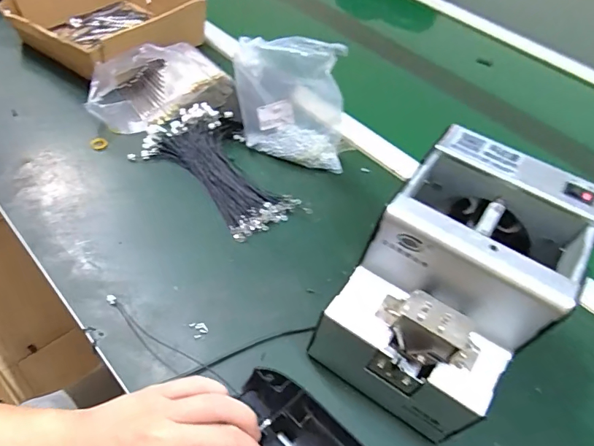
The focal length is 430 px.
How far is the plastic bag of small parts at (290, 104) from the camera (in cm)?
49.3
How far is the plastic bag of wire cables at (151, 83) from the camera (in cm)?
56.4
